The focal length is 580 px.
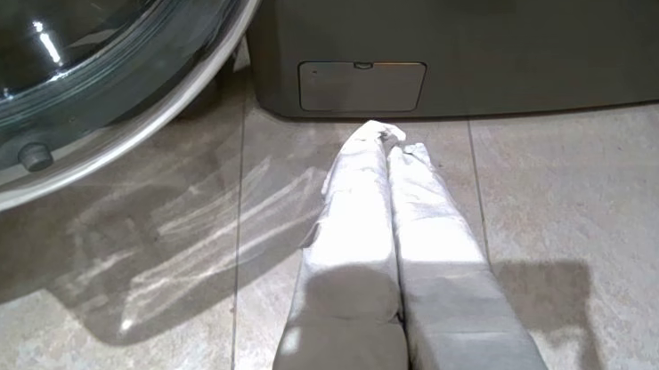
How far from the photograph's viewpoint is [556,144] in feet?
2.771

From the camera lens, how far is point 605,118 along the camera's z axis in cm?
86.6

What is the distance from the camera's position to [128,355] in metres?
0.700

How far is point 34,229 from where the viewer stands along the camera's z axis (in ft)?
2.526

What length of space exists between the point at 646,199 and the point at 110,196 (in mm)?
744

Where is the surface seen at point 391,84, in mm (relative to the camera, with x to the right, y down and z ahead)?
(80, -132, 760)

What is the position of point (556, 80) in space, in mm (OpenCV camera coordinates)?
(304, -141, 779)

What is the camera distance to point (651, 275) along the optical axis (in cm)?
75.8

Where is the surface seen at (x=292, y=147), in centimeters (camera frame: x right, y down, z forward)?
(-5.4, -5.5, 83.5)

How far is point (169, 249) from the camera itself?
0.762 meters

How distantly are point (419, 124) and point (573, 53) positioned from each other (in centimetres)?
22.7

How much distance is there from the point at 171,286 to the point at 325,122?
316 mm

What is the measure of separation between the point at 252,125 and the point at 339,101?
0.462 ft

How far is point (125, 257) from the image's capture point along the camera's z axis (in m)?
0.756

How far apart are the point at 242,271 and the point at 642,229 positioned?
0.542 metres

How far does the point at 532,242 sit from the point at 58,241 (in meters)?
0.630

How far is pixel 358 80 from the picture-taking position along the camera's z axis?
0.751 m

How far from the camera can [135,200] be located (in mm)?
792
